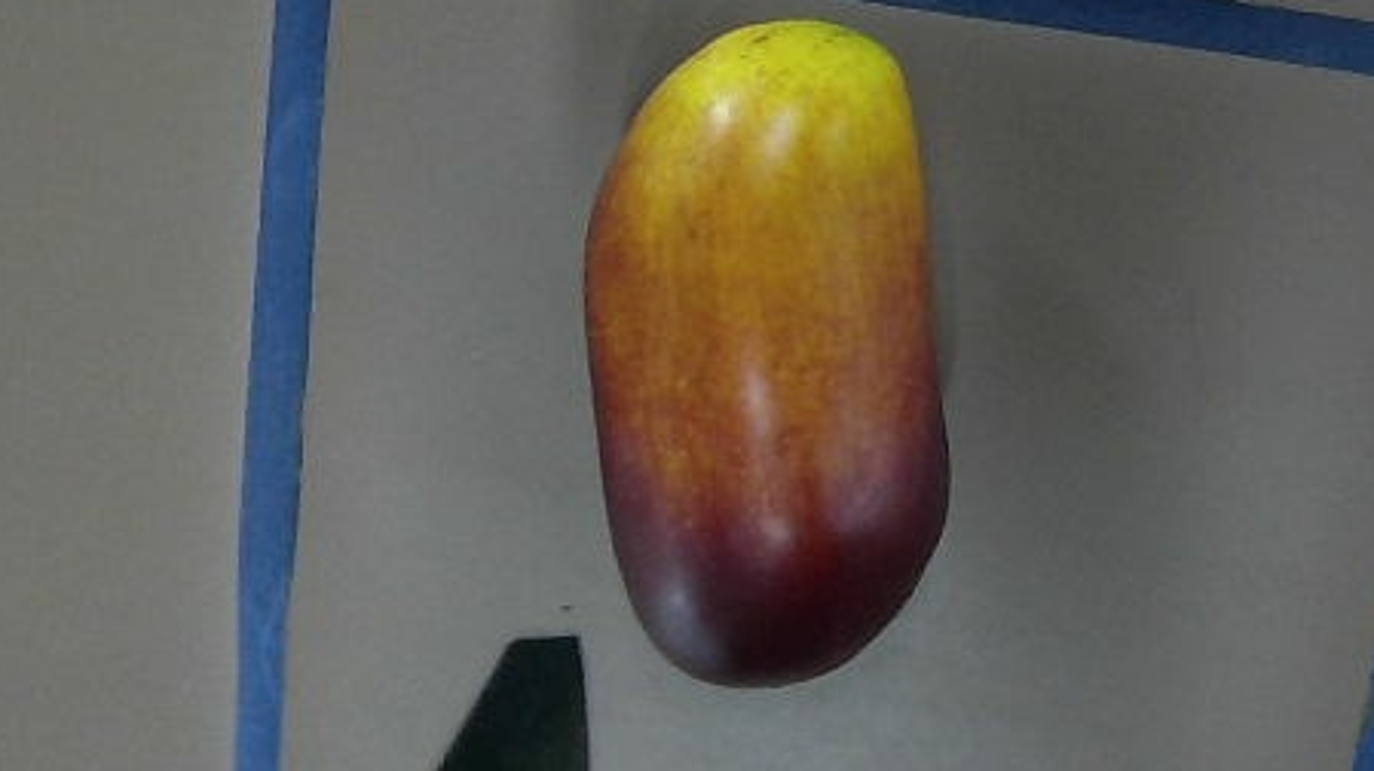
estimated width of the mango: 6.0 cm
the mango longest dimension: 11.5 cm
